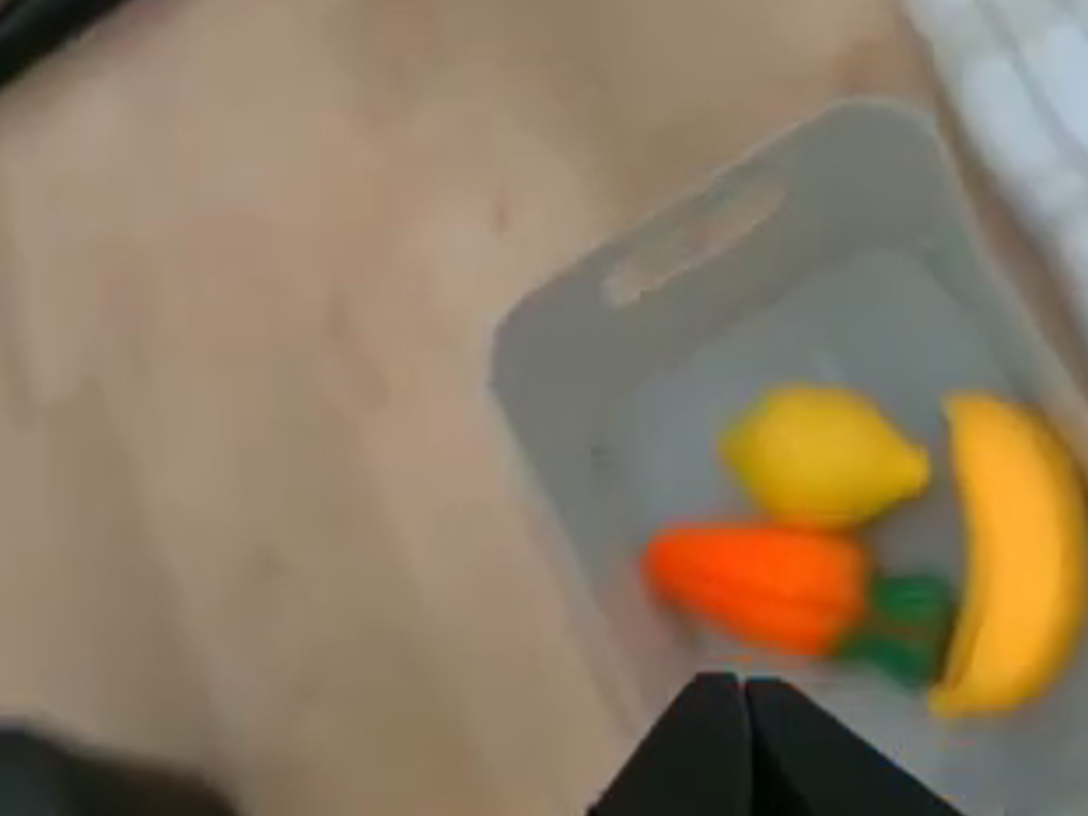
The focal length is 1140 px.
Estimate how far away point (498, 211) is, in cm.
41.5
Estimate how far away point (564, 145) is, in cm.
41.2
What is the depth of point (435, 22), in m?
0.437
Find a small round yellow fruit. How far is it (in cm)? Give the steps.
Pixel: (827, 453)
Endpoints: (783, 387), (864, 522)
Size in pixels = √((864 − 783)² + (522 − 387)²) = 157 px
True size ≈ 4.6 cm
Depth = focal length × true size ÷ size in pixels = 1140 × 4.6 ÷ 157 = 33.4 cm
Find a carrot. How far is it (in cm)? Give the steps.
Pixel: (767, 583)
Endpoints: (646, 566), (867, 603)
Size in pixels = √((867 − 646)² + (603 − 566)²) = 224 px
True size ≈ 6.8 cm
Depth = focal length × true size ÷ size in pixels = 1140 × 6.8 ÷ 224 = 34.6 cm
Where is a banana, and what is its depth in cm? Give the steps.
Pixel: (1019, 555)
Endpoints: (1007, 708), (1022, 408)
Size in pixels = √((1022 − 1007)² + (708 − 408)²) = 300 px
True size ≈ 8.5 cm
Depth = focal length × true size ÷ size in pixels = 1140 × 8.5 ÷ 300 = 32.3 cm
